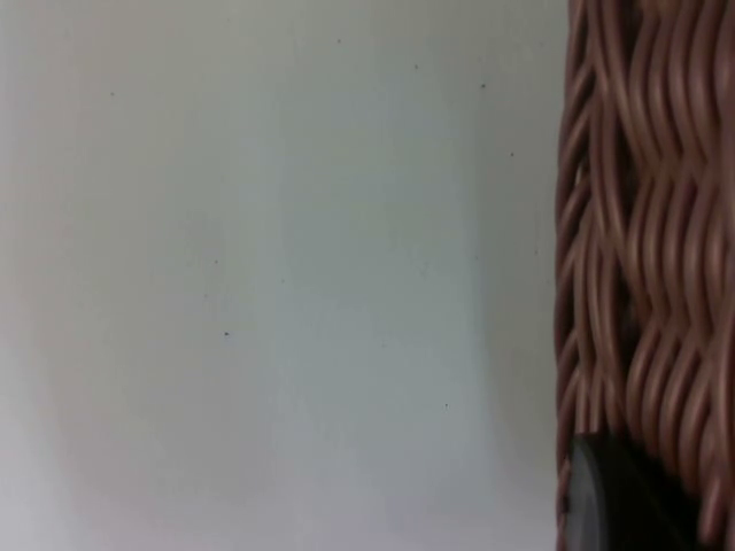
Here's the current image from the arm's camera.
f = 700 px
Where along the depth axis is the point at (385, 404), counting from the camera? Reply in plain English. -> That's 28.1 centimetres.
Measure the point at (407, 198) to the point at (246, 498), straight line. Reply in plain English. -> Estimated: 12.9 centimetres.
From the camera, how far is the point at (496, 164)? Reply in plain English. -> 29.2 centimetres or so.
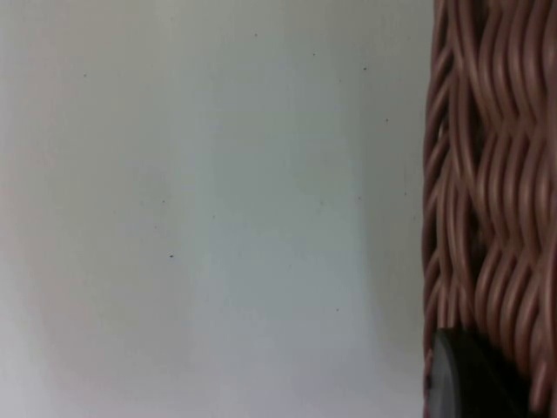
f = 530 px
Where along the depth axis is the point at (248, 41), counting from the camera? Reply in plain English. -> That's 26.1 centimetres.
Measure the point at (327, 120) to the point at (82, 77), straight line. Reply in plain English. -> Estimated: 12.1 centimetres.
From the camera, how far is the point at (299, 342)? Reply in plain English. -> 28.4 centimetres or so.
